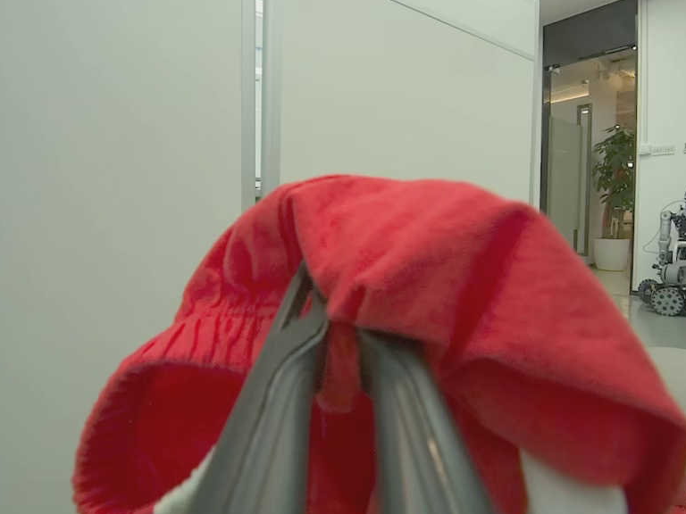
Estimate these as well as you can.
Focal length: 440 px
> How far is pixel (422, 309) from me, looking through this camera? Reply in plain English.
Close to 6.8 cm.
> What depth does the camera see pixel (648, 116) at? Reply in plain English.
It's about 367.9 cm away.
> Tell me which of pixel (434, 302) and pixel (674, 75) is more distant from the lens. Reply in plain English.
Pixel (674, 75).
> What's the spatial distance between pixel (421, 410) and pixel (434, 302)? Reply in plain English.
Approximately 1.6 cm.
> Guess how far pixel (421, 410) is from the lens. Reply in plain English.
About 6.2 cm.
